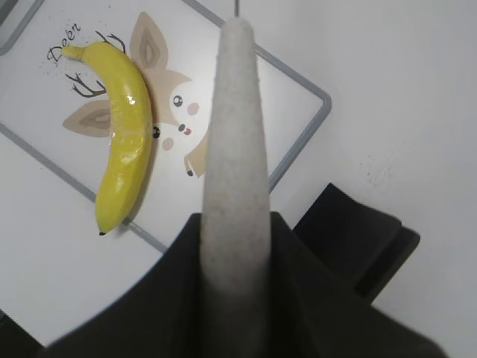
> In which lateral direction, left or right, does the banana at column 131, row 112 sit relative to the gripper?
left
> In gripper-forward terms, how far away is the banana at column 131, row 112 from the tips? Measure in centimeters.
22.7
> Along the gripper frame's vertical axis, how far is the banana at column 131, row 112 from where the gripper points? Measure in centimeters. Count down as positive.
2.1
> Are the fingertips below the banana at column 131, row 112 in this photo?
yes
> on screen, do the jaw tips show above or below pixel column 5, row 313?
above
